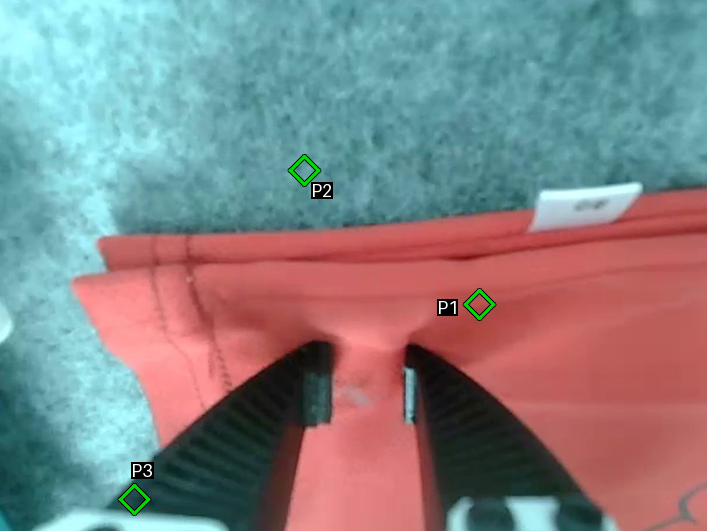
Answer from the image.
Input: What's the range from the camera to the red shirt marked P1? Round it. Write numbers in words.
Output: Twelve centimetres.
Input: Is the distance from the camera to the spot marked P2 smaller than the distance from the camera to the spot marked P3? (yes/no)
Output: No.
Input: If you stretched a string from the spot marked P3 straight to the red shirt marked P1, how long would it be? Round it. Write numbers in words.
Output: Eight centimetres.
